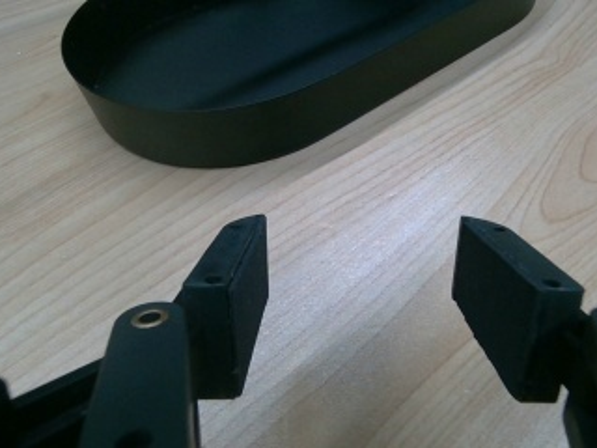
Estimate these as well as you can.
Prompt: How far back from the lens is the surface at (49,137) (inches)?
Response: Looks like 8.1 inches.

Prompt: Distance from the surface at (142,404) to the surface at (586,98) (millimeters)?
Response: Straight line: 226 millimeters.

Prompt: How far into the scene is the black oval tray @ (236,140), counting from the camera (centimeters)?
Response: About 17.0 centimeters from the camera.

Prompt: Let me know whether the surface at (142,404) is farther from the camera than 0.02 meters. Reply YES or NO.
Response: YES.

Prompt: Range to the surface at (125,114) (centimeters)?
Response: Approximately 16.9 centimeters.

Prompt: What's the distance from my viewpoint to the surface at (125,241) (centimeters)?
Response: Close to 16.2 centimeters.

